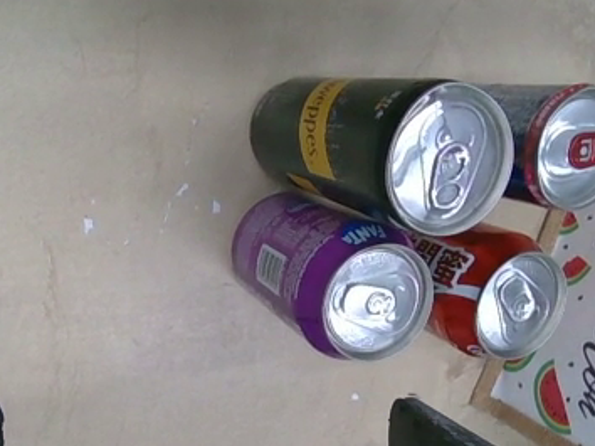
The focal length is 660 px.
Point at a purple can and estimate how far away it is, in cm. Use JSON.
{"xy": [343, 276], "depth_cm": 27.7}
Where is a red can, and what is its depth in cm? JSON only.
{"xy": [500, 290], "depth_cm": 30.4}
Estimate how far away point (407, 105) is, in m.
0.23
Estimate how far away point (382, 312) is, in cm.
28.6
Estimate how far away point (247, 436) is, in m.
0.42
